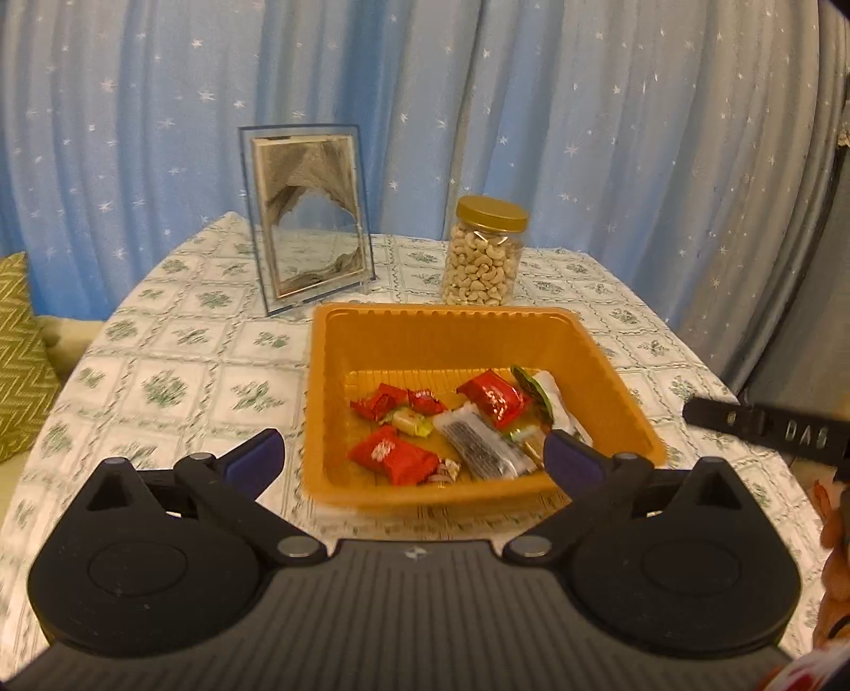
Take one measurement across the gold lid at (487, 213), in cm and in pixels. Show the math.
Physical span ≈ 9.0 cm
Edge pixels: (457, 206), (527, 222)
Apparent span = √((527 − 457)² + (222 − 206)²) = 72 px
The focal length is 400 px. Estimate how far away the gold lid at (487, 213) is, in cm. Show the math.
Depth = focal length × physical span ÷ apparent span = 400 × 9.0 ÷ 72 = 50.0 cm
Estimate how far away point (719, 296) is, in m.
1.036
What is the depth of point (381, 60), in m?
0.608
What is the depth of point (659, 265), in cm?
89.2
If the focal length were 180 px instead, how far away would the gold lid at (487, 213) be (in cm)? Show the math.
Depth = focal length × physical span ÷ apparent span = 180 × 9.0 ÷ 72 = 22.5 cm
